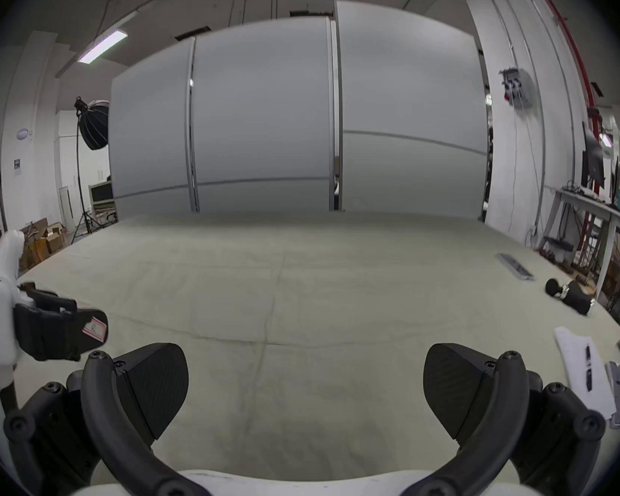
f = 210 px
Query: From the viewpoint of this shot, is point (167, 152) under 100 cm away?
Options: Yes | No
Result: No
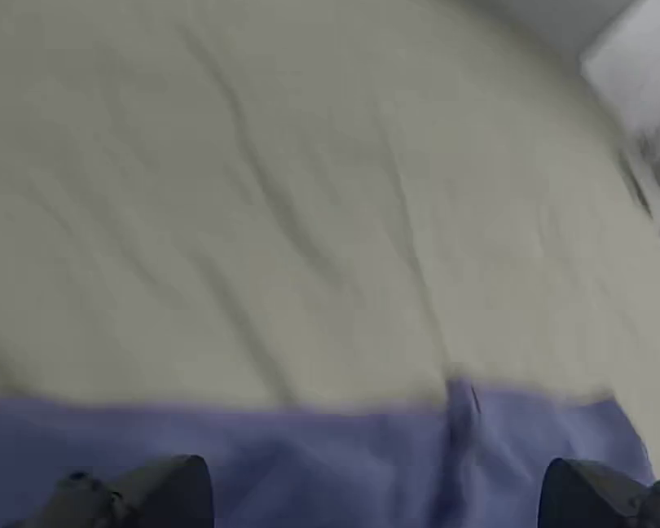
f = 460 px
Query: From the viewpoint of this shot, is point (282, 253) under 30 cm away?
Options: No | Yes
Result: Yes
